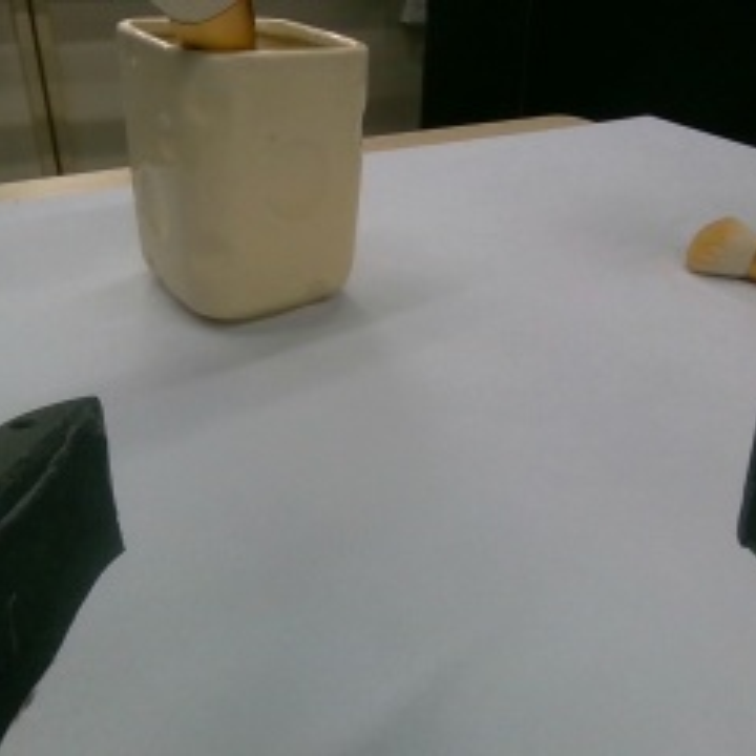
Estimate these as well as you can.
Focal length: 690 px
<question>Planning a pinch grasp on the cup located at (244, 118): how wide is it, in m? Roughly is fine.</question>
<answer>About 0.09 m</answer>
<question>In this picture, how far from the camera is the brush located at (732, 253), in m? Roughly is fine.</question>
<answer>About 0.36 m</answer>
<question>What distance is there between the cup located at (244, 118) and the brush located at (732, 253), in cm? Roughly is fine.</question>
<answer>About 27 cm</answer>
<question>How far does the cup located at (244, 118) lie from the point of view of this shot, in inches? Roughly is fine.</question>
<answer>About 10 in</answer>
